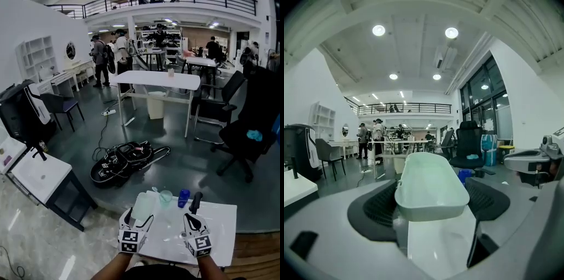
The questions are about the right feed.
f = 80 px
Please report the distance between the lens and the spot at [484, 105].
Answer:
That's 3.16 m.
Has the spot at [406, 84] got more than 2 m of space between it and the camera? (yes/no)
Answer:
Yes.
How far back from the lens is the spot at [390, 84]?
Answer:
Around 5.24 m.
